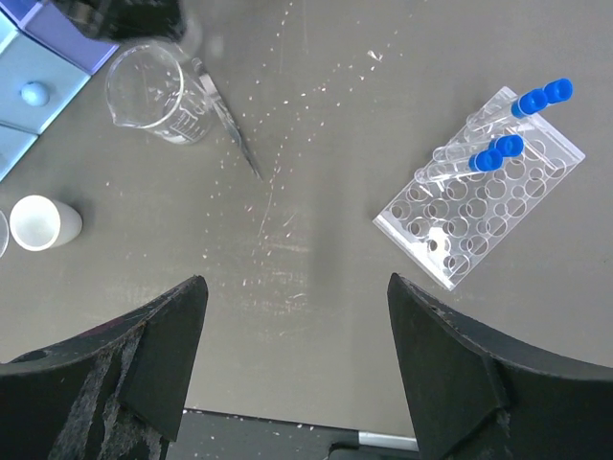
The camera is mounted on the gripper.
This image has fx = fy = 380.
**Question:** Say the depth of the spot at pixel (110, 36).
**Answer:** roughly 19.5 centimeters

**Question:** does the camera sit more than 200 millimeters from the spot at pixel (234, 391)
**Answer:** yes

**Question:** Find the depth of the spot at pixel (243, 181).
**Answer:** roughly 32.1 centimeters

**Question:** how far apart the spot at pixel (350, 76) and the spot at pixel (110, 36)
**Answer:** roughly 18.4 centimeters

